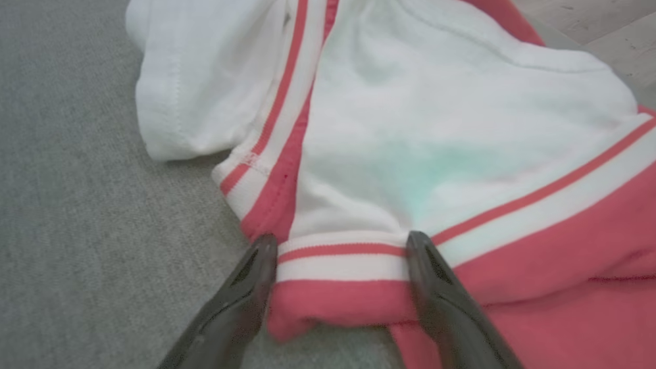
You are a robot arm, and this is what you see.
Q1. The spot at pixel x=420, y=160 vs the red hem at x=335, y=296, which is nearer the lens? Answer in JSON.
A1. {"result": "red hem at x=335, y=296"}

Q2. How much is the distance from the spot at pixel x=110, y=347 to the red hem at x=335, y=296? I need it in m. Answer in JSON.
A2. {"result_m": 0.072}

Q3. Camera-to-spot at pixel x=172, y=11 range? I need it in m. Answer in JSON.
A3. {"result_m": 0.144}

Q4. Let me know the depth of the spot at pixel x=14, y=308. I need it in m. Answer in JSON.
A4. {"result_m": 0.105}

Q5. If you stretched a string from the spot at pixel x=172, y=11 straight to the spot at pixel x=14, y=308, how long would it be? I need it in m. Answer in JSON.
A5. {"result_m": 0.128}

